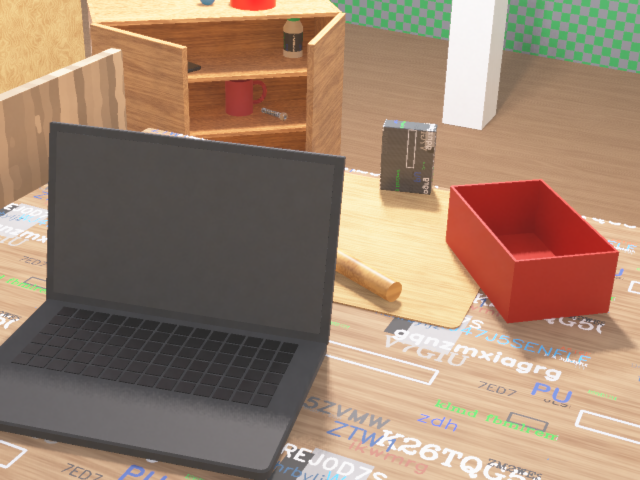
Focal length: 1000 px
The camera sees the bin near (x=530, y=235) at a depth of 1284 mm.
The real-world distance between the box near (x=407, y=156) and point (x=545, y=426) is approximately 534 mm.
The z-distance from the camera to the box near (x=407, y=156) is 1377 mm.
Seen from the camera, the laptop near (x=177, y=298) lies at a depth of 1062 mm.
A string stretched from the bin near (x=530, y=235) to point (x=18, y=237) would measure 647 mm.
Looking at point (x=18, y=237) and point (x=224, y=147), the one further back is point (x=18, y=237).
The camera sees point (x=242, y=418) at a depth of 917 mm.
